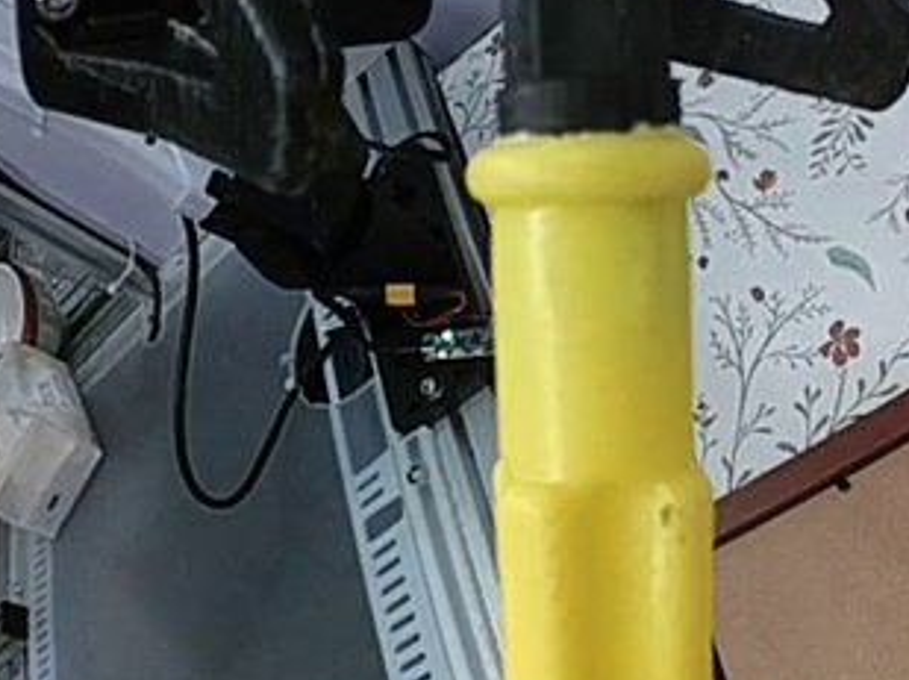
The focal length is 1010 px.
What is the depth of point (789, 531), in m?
0.379
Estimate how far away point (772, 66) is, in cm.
14.9
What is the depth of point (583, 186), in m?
0.071
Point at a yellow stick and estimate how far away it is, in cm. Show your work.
Location: (607, 510)
Endpoints: (498, 541), (709, 538)
Size in pixels = √((709 - 498)² + (541 - 538)²) = 211 px
True size ≈ 1.6 cm
Depth = focal length × true size / size in pixels = 1010 × 1.6 / 211 = 7.7 cm
